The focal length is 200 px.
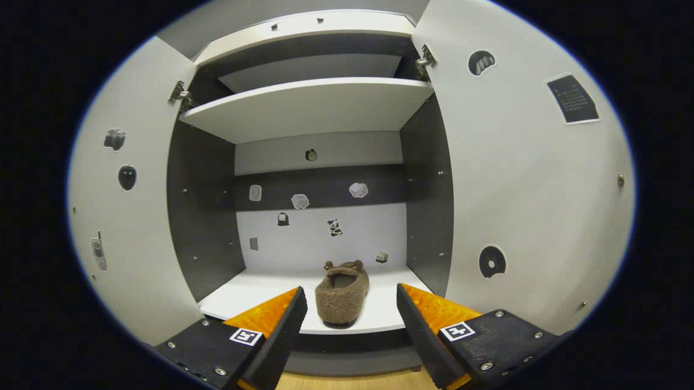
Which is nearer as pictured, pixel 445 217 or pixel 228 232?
pixel 445 217

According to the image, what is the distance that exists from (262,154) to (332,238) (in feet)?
1.109

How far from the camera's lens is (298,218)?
1.668 ft

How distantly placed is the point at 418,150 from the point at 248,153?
0.463 metres

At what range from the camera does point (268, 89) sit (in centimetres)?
26.3

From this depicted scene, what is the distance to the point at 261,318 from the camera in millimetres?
88

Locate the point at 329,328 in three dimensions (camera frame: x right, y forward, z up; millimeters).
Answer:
(-29, 239, -246)

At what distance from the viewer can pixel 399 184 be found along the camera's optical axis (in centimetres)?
51.5

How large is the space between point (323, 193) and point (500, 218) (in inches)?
16.86

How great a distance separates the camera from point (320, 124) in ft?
1.463

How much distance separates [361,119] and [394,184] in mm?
217

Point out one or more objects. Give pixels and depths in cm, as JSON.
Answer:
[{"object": "lone shoe cabinet", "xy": [316, 107], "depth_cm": 35.1}]

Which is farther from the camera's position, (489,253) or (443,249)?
(443,249)

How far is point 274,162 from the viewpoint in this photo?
506 millimetres

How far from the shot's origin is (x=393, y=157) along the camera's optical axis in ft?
1.691

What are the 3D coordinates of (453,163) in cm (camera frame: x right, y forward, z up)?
(14.3, 22.4, 4.8)

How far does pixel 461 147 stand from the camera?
201 mm

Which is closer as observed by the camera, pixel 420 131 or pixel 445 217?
pixel 445 217
